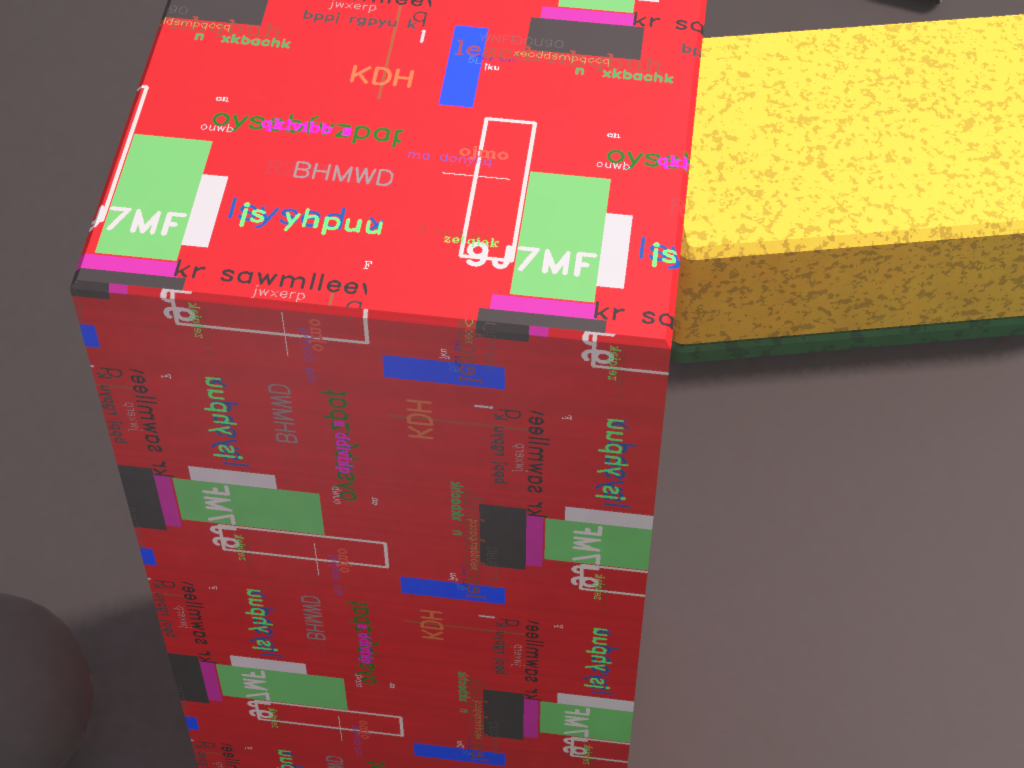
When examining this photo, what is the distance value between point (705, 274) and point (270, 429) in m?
0.186

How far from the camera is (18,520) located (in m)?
0.438

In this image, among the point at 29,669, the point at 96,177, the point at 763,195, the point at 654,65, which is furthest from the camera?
the point at 96,177

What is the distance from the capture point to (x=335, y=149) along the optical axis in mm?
265

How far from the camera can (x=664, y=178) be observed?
0.859 ft

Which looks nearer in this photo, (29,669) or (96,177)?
(29,669)

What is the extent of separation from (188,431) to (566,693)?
81 mm

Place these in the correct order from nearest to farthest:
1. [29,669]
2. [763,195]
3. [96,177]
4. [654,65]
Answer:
[654,65] → [29,669] → [763,195] → [96,177]

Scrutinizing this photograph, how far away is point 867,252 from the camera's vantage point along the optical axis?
438mm

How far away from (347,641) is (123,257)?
0.085 metres

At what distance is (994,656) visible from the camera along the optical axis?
0.418 meters

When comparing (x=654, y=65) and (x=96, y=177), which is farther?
(x=96, y=177)

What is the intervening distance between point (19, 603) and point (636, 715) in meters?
0.124

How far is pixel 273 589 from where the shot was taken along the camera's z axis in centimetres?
30.4

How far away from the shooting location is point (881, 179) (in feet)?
1.462

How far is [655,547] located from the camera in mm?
434

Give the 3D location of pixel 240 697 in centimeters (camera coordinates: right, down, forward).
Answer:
(-4.5, 5.2, 33.3)

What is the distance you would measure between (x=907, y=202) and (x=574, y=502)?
0.192m

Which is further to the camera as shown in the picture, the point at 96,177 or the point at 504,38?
the point at 96,177

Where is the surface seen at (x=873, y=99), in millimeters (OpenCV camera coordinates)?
(83, -65, 461)

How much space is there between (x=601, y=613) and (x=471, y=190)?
0.235 ft

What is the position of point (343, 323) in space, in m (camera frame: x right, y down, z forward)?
(-0.021, -0.008, 0.250)

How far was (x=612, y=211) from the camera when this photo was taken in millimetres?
258
